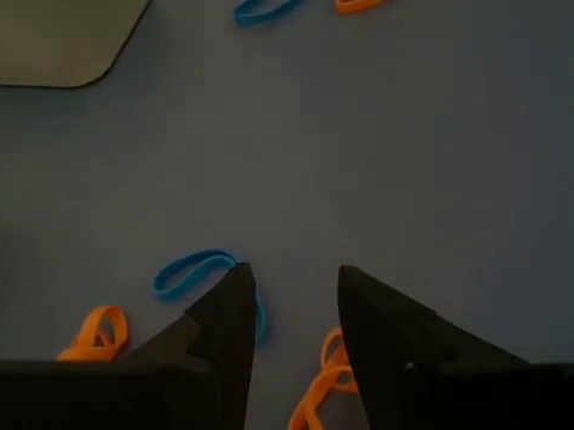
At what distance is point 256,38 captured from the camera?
0.260m

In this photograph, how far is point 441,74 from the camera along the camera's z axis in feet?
0.728

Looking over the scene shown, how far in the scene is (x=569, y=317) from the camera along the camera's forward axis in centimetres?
15.1

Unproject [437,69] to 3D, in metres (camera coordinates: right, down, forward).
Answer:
(0.085, -0.082, 0.224)

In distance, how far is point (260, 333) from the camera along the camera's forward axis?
0.158 meters

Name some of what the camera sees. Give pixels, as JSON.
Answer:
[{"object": "blue band", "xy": [193, 274]}]

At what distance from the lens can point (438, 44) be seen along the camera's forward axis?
0.234 metres

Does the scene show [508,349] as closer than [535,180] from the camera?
Yes

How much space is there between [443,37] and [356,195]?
12.3 cm

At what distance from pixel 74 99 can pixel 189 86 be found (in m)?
0.082

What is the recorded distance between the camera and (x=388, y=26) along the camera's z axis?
24.8 cm

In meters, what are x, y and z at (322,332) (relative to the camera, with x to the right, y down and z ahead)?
(0.014, 0.048, 0.159)

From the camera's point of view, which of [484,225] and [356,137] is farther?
[356,137]

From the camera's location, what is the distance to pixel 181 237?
18.9 centimetres

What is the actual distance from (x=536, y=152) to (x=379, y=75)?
3.57 inches

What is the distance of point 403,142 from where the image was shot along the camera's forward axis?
0.660 feet

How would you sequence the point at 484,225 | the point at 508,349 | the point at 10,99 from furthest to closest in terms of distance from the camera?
the point at 10,99 > the point at 484,225 > the point at 508,349

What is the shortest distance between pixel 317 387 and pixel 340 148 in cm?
11.8
